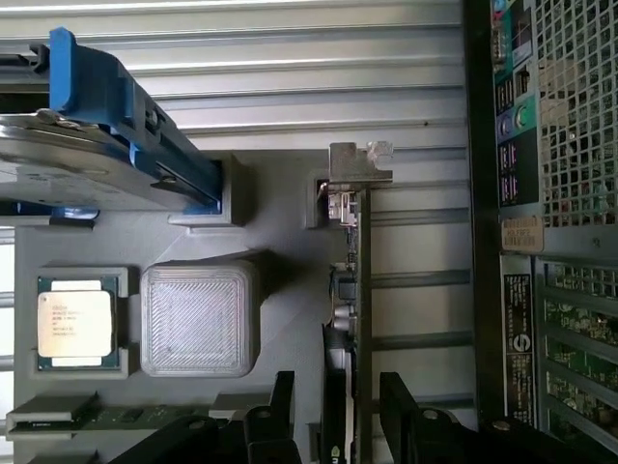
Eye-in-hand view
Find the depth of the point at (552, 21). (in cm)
I'd estimate 17.1 centimetres.
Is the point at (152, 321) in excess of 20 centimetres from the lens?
No
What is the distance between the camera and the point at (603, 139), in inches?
About 5.8 inches from the camera.
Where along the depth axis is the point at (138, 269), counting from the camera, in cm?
About 22.9 centimetres from the camera.
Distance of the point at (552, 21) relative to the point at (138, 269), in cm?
approx 25.1 centimetres
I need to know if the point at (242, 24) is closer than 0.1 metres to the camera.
No
